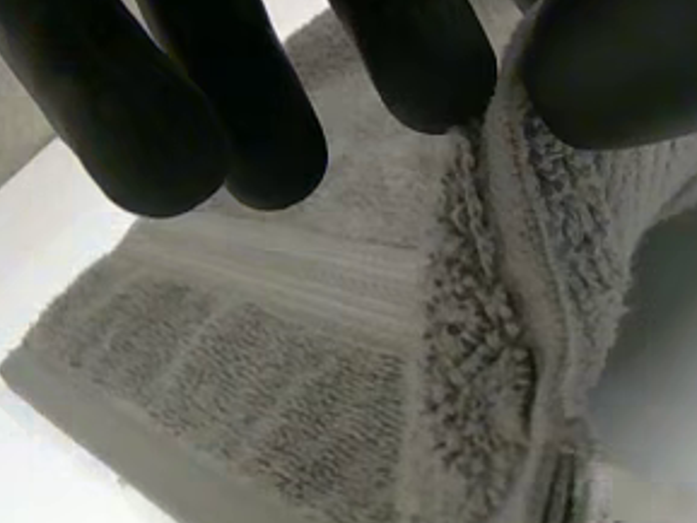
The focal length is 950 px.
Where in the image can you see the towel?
(350, 355)

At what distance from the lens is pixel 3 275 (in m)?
0.528

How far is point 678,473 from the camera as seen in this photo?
7.96 inches

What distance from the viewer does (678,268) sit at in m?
0.241

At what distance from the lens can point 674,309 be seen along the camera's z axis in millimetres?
233

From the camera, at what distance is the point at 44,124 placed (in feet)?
2.209

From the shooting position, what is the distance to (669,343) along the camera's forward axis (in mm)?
227
